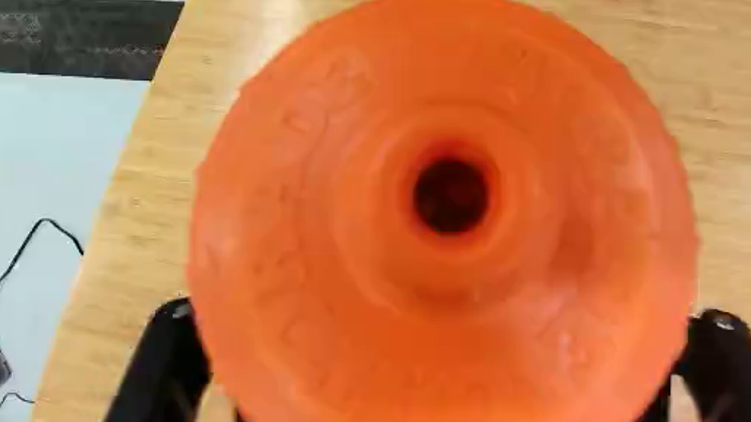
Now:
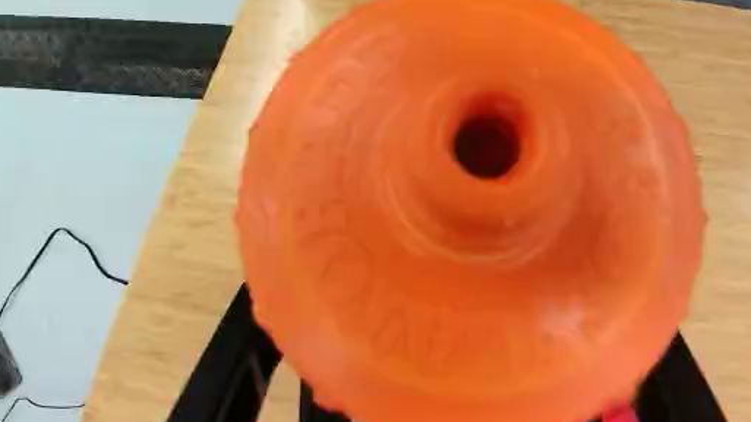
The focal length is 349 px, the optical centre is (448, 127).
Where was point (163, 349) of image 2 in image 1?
[102, 389]
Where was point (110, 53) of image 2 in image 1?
[91, 34]
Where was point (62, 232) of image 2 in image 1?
[46, 223]
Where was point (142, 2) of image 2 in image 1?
out of view
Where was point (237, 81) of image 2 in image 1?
[191, 63]
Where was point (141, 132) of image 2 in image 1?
[125, 118]
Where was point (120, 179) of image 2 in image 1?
[105, 167]
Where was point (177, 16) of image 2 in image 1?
out of view
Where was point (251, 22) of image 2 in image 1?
out of view
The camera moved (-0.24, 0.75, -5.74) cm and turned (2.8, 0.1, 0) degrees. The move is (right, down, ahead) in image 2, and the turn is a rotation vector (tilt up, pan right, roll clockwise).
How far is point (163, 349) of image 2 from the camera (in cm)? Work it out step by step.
Same point in image 1: (102, 389)
Lens distortion: too large to triangulate
Depth ~ 25.8 cm
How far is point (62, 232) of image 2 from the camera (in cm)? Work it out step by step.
Same point in image 1: (46, 223)
Lens distortion: too large to triangulate
Depth ~ 97.0 cm
